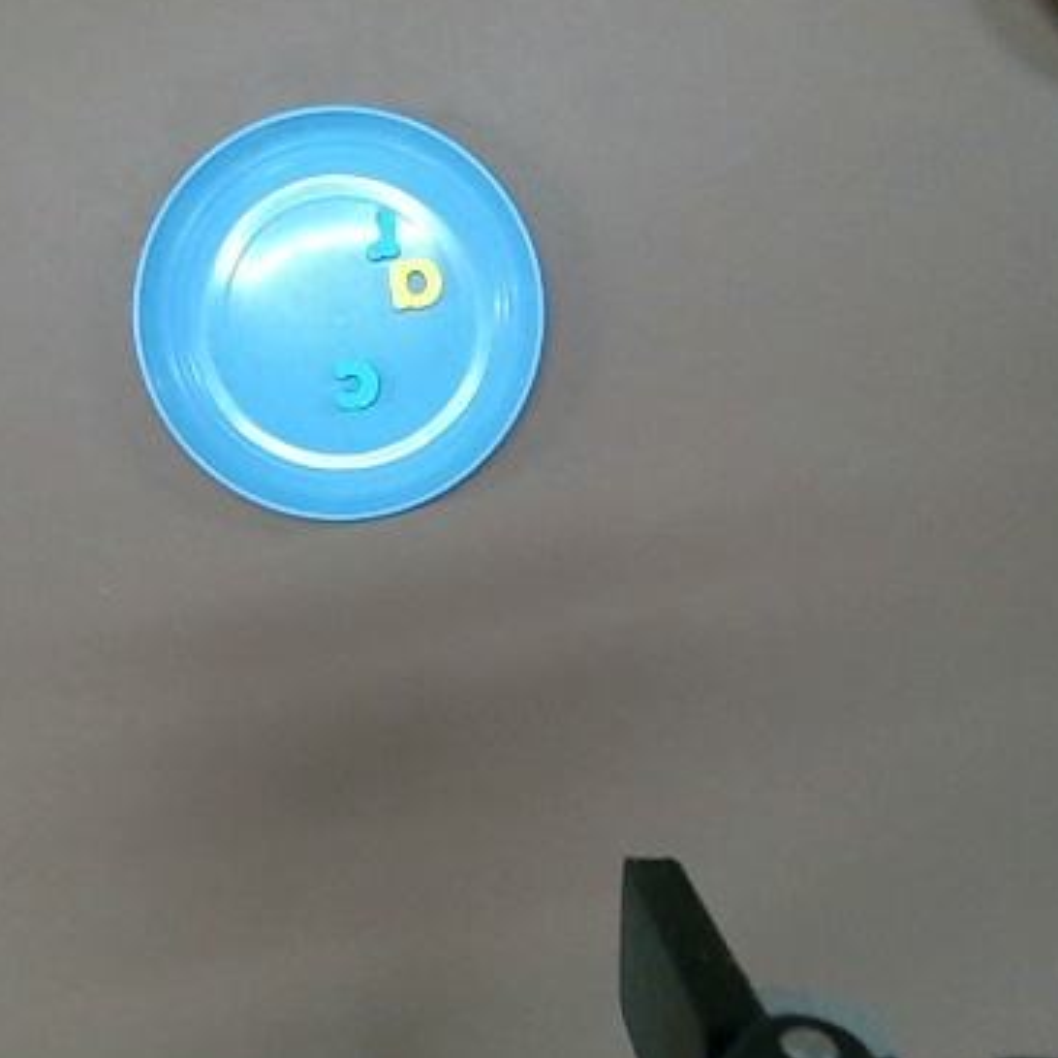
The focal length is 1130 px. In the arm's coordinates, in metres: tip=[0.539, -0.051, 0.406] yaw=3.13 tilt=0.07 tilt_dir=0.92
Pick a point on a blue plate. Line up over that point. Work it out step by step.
Blue plate: pixel (338, 283)
Going straight down, the gripper lands at: (377, 465)
Error right in the image ≈ -0.018 m
Error up in the image ≈ 0.090 m
Image right, in the arm's axes = (cos(yaw), sin(yaw)) = (cos(3.13), sin(3.13)) = (-1.000, 0.012)
Image up, in the arm's axes = (-sin(yaw), cos(yaw)) = (-0.012, -1.000)
Move = error right × image right + error up × image up = -0.018 × (-1.000, 0.012) + 0.090 × (-0.012, -1.000) = (0.017, -0.090) m
New position = tip + move = (0.539, -0.051) + (0.017, -0.090) = (0.556, -0.141) m
Length of the move = √(0.017² + (-0.090)²) = 0.092 m
Lined up before moving (within 0.02 m)? 0.092 ≥ 0.02, so no
